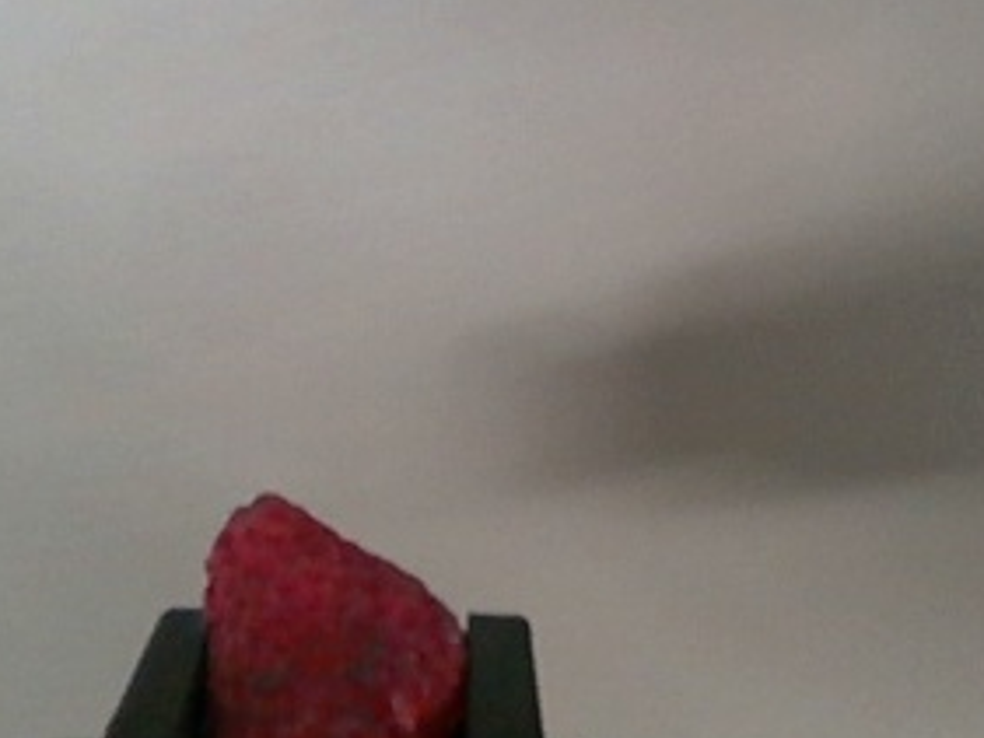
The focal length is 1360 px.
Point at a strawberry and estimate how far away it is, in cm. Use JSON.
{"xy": [334, 652], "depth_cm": 13.3}
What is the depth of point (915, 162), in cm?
20.3
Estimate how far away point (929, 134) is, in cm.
20.2
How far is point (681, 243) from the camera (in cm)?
21.4
